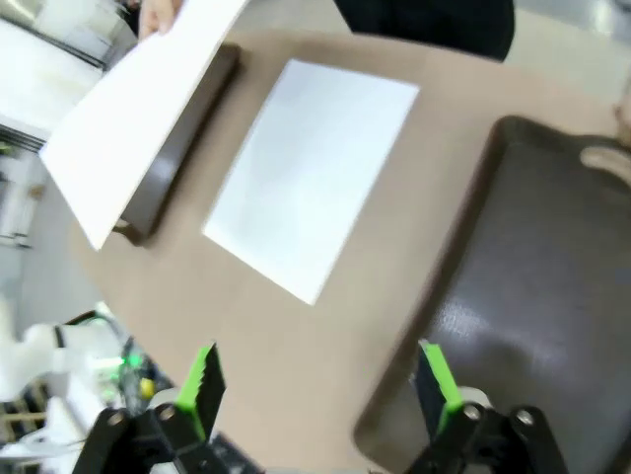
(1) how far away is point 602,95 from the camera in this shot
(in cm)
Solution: 97.5 centimeters.
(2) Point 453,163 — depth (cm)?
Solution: 36.6 centimeters.
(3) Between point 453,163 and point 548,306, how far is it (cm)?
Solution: 18.3 centimeters.
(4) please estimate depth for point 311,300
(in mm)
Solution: 415 millimeters.
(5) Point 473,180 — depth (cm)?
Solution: 32.6 centimeters.
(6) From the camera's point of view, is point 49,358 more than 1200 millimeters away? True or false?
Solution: False.
